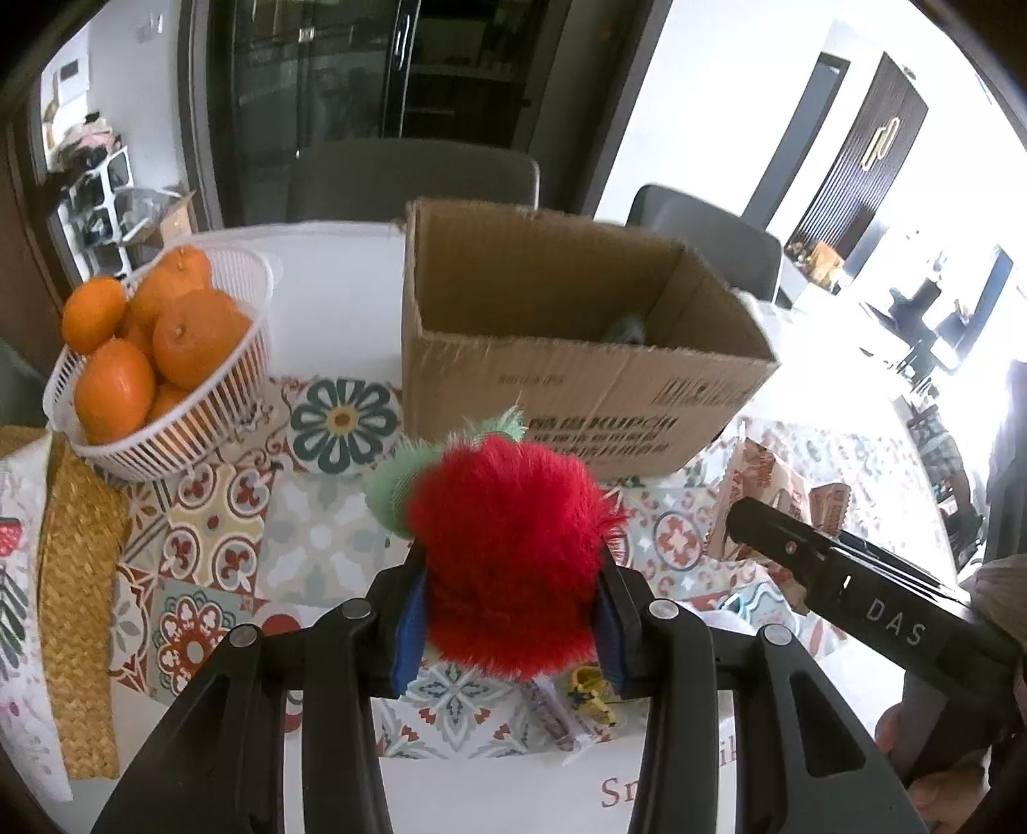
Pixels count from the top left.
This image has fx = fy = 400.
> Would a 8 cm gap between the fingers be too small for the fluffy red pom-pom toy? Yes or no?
no
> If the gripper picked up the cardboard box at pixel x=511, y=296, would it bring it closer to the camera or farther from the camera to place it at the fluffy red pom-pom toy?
closer
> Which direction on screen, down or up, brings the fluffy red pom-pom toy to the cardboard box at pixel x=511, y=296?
up
